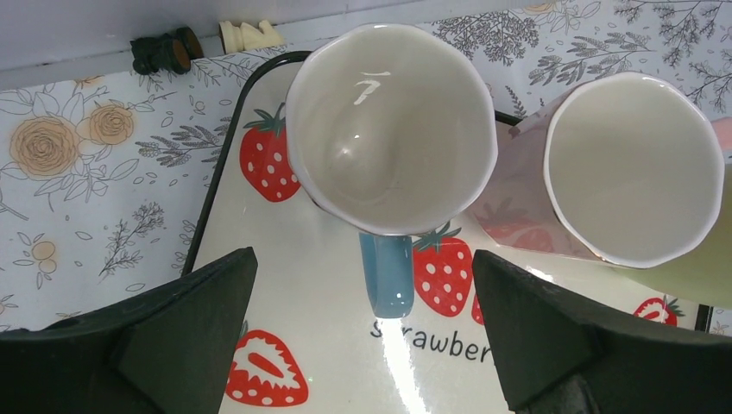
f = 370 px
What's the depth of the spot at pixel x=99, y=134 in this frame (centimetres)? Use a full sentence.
The depth of the spot at pixel x=99, y=134 is 23.6 cm.
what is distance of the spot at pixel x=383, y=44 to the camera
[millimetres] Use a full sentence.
The depth of the spot at pixel x=383, y=44 is 146 mm.
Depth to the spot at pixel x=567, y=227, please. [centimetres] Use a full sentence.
The depth of the spot at pixel x=567, y=227 is 14.3 cm.
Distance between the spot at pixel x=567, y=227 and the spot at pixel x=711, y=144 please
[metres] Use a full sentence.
The direct distance between the spot at pixel x=567, y=227 and the spot at pixel x=711, y=144 works out to 0.079 m.
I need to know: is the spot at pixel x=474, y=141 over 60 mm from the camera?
Yes.
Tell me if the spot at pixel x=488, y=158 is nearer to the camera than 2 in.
No.
